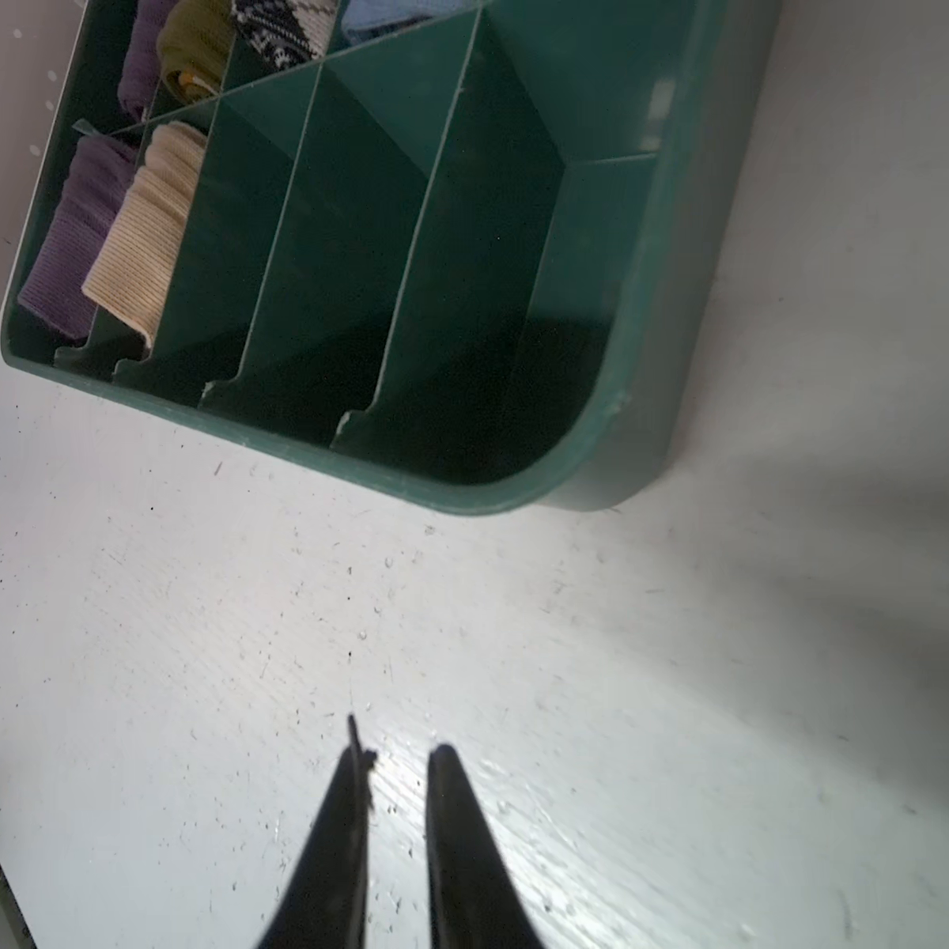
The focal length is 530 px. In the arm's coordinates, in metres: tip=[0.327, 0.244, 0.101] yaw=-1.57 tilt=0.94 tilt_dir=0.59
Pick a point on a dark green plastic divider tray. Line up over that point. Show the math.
Dark green plastic divider tray: at (449, 251)
Spot straight below the gripper: (563, 709)
Error right in the picture: about -0.002 m
Error up in the picture: about 0.117 m
Picture right, in the arm's axes = (cos(yaw), sin(yaw)) = (cos(-1.57), sin(-1.57)) = (0.001, -1.000)
Picture up, in the arm's axes = (-sin(yaw), cos(yaw)) = (1.000, 0.001)
Move = error right * picture right + error up * picture up = -0.002 * (0.001, -1.000) + 0.117 * (1.000, 0.001) = (0.117, 0.002) m
Target = tip + move = (0.327, 0.244) + (0.117, 0.002) = (0.444, 0.246) m
Distance to move = sqrt(0.117^2 + 0.002^2) = 0.117 m
Lined up before moving (within 0.02 m)? 0.117 >= 0.02, so no
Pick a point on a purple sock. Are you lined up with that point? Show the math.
Purple sock: at (101, 169)
Spot straight below the gripper: (563, 709)
Error right in the picture: about -0.170 m
Error up in the picture: about 0.216 m
Picture right, in the arm's axes = (cos(yaw), sin(yaw)) = (cos(-1.57), sin(-1.57)) = (0.001, -1.000)
Picture up, in the arm's axes = (-sin(yaw), cos(yaw)) = (1.000, 0.001)
Move = error right * picture right + error up * picture up = -0.170 * (0.001, -1.000) + 0.216 * (1.000, 0.001) = (0.216, 0.170) m
Target = tip + move = (0.327, 0.244) + (0.216, 0.170) = (0.543, 0.414) m
Distance to move = sqrt(0.216^2 + 0.170^2) = 0.275 m
Lined up (within 0.02 m)? 0.275 >= 0.02, so no
